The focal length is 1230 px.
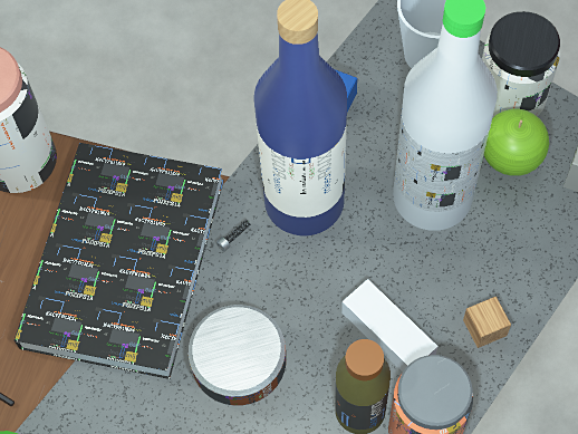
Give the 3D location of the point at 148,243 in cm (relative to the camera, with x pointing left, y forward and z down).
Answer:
(12.8, 113.0, 2.5)

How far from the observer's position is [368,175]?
1.181 m

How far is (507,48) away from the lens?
1.120 metres

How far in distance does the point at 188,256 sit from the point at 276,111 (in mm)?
205

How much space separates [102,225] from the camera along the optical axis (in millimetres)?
1139

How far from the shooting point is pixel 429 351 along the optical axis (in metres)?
1.072

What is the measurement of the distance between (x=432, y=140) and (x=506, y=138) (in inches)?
5.97

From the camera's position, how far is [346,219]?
116.1cm

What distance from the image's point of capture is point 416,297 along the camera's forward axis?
1.125 metres

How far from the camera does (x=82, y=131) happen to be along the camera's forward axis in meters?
2.258

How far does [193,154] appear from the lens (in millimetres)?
2231

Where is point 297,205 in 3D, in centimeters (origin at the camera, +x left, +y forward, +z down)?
(-0.7, 109.9, -1.0)

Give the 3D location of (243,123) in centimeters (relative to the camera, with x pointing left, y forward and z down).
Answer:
(8.2, 225.6, -17.1)

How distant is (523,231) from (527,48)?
0.557ft

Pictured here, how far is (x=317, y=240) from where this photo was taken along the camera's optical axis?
1.153 meters

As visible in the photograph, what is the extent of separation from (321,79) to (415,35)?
0.739 feet
